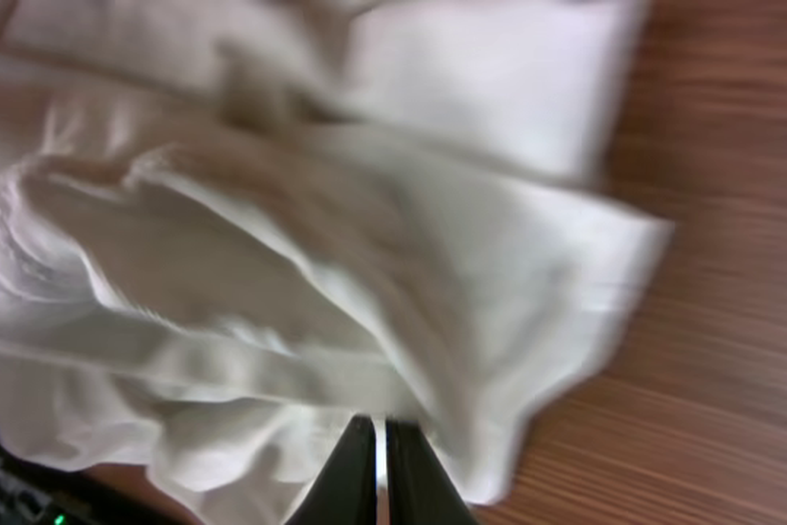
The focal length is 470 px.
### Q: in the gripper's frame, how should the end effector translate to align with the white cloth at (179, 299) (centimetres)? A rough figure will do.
Left by 6 cm, up by 1 cm.

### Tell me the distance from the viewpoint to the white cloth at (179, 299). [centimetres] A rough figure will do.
~12 cm.

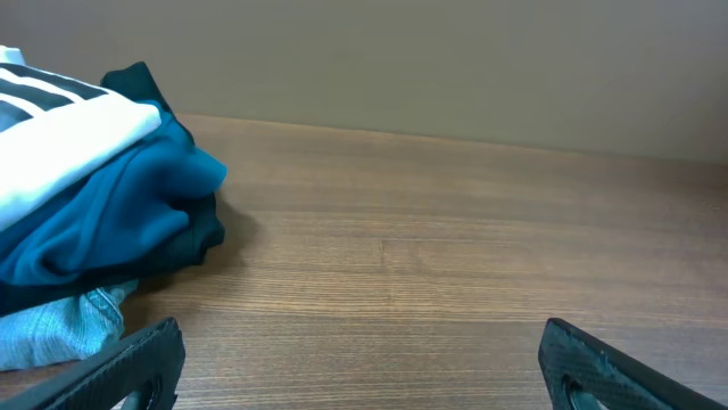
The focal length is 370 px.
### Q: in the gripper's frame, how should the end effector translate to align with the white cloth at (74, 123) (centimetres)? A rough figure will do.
Left by 19 cm, up by 1 cm.

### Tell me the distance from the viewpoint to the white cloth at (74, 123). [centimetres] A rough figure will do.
~24 cm.

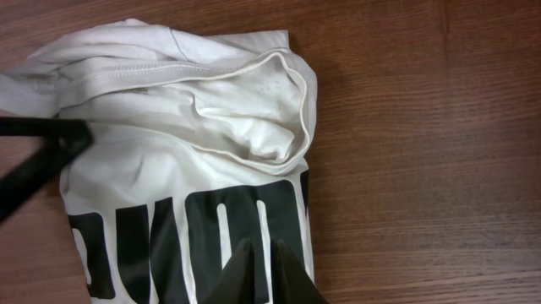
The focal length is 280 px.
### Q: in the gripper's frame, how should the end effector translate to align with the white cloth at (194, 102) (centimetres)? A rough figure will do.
Left by 6 cm, up by 2 cm.

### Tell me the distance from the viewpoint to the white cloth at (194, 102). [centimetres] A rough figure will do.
~22 cm.

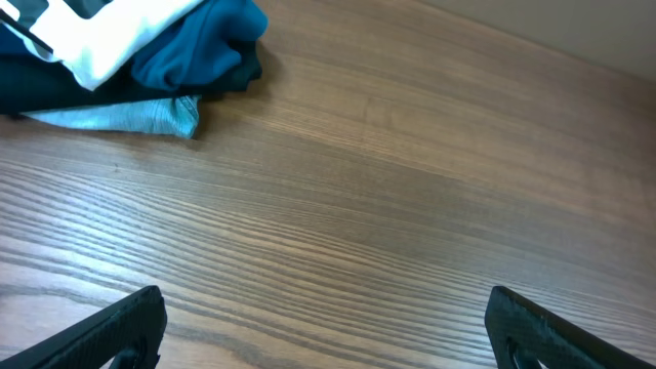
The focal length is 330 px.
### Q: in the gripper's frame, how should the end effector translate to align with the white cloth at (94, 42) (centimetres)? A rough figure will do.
Left by 20 cm, up by 6 cm.

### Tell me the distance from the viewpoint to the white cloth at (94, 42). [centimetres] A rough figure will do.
~28 cm.

